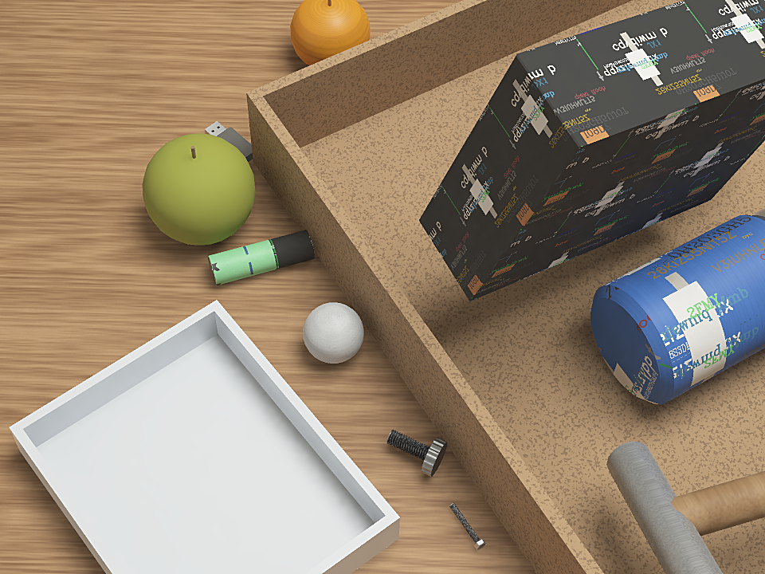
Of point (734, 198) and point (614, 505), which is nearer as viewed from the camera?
point (614, 505)

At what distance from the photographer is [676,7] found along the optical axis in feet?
2.511

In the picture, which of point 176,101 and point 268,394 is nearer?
point 268,394

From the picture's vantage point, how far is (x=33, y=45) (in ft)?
3.492

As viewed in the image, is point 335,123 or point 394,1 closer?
point 335,123

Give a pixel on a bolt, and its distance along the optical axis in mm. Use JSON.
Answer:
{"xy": [468, 527], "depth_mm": 846}

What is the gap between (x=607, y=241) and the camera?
2.891 ft

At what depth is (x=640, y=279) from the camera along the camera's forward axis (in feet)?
2.811

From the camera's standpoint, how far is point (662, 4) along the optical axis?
1095mm

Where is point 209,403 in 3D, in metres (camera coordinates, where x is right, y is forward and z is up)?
(-0.112, 0.892, -0.075)

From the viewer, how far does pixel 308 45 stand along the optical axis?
101.7 cm

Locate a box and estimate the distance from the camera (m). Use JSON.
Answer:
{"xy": [602, 139], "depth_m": 0.704}

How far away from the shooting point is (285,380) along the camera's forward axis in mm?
905

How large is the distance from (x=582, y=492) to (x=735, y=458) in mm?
102

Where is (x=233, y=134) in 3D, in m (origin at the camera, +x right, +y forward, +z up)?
(-0.109, 1.008, 0.111)

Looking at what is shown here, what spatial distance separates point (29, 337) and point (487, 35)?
0.397 m

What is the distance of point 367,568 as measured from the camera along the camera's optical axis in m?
0.835

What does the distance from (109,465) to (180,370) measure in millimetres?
79

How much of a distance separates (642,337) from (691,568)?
16.2cm
